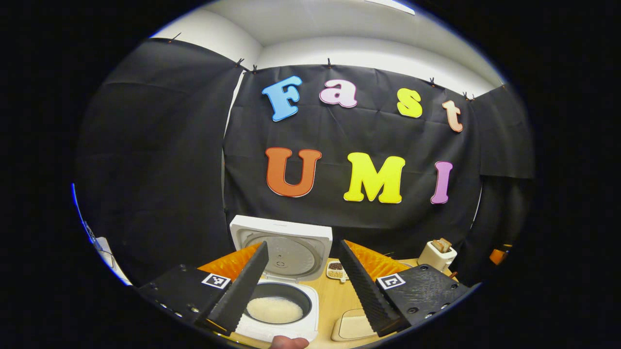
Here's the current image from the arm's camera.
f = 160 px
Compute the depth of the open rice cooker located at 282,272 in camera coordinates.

34.2 cm.

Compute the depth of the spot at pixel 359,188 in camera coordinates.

79.7 cm.

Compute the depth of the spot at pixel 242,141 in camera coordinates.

86.5 cm.

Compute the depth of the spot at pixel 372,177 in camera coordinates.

78.3 cm.

